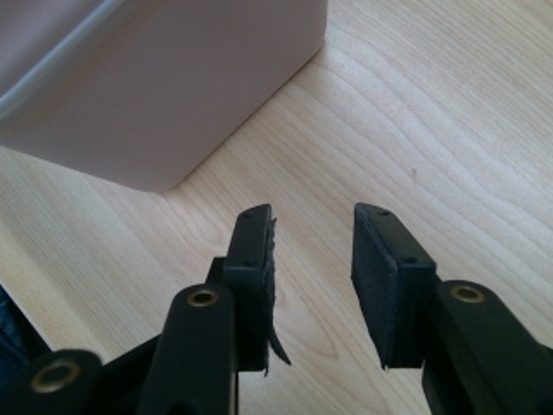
Is the spot at pixel column 40, row 63 in front of the spot at pixel column 368, row 106, as seen from the camera?

Yes.

Is the spot at pixel column 114, row 367 in front of the spot at pixel column 355, row 300, as seen from the camera?

Yes.

Is the spot at pixel column 419, row 327 in front of the spot at pixel column 470, row 51, as seen from the camera?

Yes.

Where along the depth axis is the spot at pixel column 171, row 161, counting from the camera? Use a full sentence.

In camera coordinates, the spot at pixel column 171, row 161 has a depth of 0.193 m.

So how far is the spot at pixel column 470, row 51 from the spot at pixel column 355, row 300? Use a full sentence.

The spot at pixel column 470, row 51 and the spot at pixel column 355, row 300 are 0.158 m apart.

How far apart are the spot at pixel column 171, row 161 and the spot at pixel column 368, row 106 in real space, point to point? Use a full sentence.

The spot at pixel column 171, row 161 and the spot at pixel column 368, row 106 are 0.116 m apart.

